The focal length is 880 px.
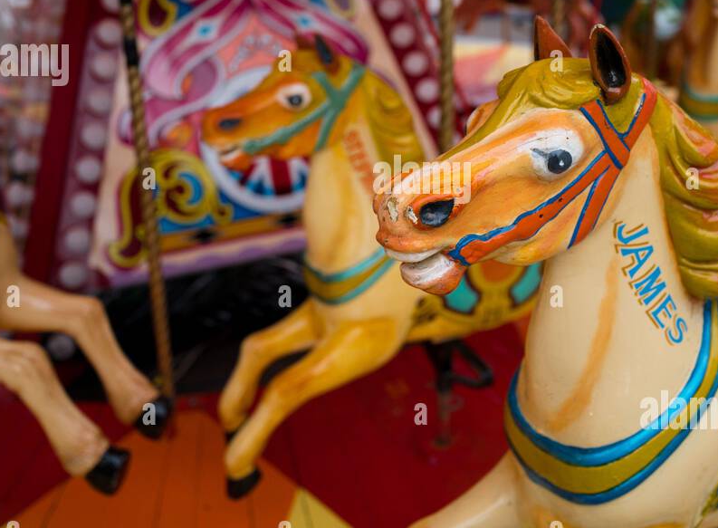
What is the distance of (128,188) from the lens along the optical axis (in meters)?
2.52

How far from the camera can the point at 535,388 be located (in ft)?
3.64

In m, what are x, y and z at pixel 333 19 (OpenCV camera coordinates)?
(-0.08, -0.73, 2.63)

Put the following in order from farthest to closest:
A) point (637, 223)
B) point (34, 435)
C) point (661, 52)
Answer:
point (661, 52) > point (34, 435) > point (637, 223)

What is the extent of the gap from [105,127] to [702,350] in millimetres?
1837

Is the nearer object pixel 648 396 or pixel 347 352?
pixel 648 396

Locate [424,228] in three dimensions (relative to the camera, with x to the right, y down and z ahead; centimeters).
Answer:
(7, -4, 91)

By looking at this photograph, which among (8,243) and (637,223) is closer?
(637,223)

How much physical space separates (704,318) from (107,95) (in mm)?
1835

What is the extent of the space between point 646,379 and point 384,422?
3.81ft

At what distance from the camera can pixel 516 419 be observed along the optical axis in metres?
1.18

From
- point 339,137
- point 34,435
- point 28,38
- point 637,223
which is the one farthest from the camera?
point 28,38

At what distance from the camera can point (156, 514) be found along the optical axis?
6.22ft

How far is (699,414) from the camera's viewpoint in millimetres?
1098

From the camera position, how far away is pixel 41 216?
2473 millimetres

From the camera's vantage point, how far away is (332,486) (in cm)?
195

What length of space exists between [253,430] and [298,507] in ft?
0.67

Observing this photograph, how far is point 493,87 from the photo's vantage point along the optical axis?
4.92 m

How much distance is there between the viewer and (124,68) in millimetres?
2473

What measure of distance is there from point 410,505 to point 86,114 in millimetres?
1379

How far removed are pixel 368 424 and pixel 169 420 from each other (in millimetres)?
465

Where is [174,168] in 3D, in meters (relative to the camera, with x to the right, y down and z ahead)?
(-0.52, -0.27, 2.55)

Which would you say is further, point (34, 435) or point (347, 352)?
point (34, 435)
